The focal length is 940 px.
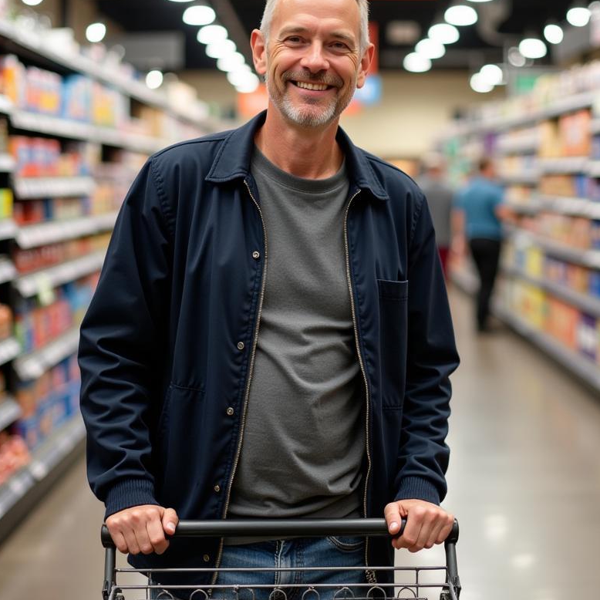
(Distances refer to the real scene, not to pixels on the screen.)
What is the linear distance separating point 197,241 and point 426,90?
78.9 ft

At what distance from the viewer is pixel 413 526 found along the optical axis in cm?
171

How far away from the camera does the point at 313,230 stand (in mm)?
1804

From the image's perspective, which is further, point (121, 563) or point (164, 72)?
point (164, 72)

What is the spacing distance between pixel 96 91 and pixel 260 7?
42.4 ft

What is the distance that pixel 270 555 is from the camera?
1786 mm

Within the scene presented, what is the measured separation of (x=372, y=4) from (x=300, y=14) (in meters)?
18.2

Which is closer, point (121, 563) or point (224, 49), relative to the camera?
point (121, 563)

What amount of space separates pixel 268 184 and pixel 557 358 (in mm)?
7180

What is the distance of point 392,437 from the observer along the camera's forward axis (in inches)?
74.0

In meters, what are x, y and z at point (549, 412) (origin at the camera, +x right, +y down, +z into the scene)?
(1.87, 0.84, 6.97)

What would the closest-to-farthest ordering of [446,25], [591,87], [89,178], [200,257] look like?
[200,257] < [89,178] < [591,87] < [446,25]

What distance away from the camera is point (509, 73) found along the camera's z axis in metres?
13.6

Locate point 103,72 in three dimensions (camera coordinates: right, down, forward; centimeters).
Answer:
(-146, -170, 697)

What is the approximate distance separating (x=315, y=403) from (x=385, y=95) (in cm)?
2389

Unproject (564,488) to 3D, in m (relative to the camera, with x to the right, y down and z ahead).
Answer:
(1.48, 1.05, 5.21)

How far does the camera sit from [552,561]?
4.19 m

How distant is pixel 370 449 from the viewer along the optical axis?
71.3 inches

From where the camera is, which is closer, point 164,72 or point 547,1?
point 547,1

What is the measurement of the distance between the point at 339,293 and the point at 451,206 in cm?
1049

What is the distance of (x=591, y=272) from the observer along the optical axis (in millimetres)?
7968

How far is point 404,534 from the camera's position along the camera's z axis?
170 cm

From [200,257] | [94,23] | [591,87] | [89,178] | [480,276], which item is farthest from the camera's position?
[94,23]
